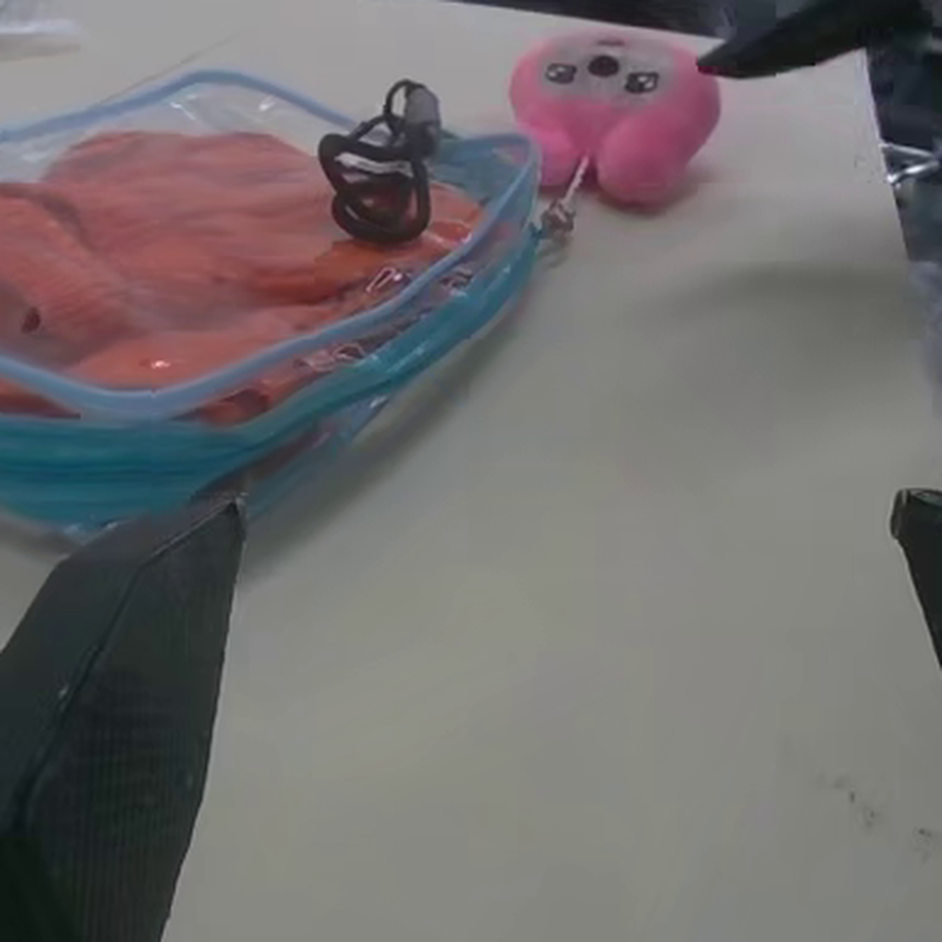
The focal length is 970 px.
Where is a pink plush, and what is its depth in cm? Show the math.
Position in the image: (623, 101)
Endpoints: (512, 95), (708, 134)
Span in the image = sqrt((708 - 512)^2 + (134 - 95)^2) = 200 px
Physical span ≈ 9.4 cm
Distance = focal length * physical span / span in the image = 970 * 9.4 / 200 = 45.6 cm
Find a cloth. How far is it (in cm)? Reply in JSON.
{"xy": [157, 259], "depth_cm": 27.3}
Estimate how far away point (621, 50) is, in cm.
45.1
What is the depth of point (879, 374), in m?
0.341
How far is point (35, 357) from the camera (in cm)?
22.7
